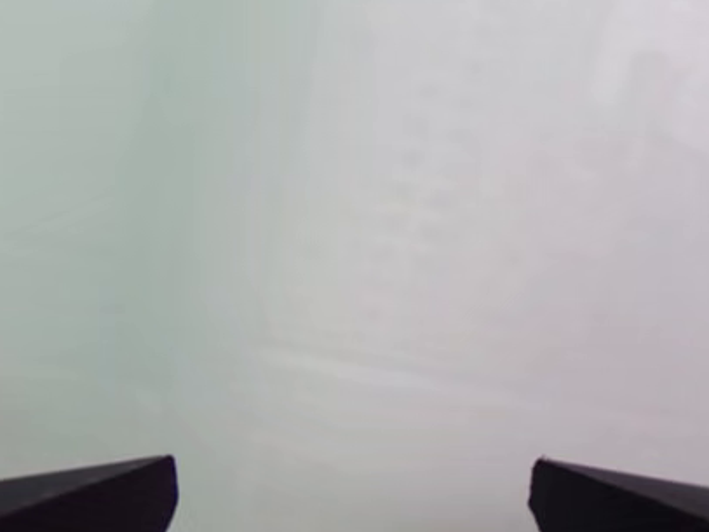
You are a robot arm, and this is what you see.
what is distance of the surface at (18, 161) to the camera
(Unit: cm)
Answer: 41 centimetres
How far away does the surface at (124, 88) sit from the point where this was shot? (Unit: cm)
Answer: 40 centimetres
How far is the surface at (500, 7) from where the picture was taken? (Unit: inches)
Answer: 15 inches
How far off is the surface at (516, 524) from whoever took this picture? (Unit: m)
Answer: 0.55 metres
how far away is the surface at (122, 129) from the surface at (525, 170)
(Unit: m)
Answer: 0.29 metres
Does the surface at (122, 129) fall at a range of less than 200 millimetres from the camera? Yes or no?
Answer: No
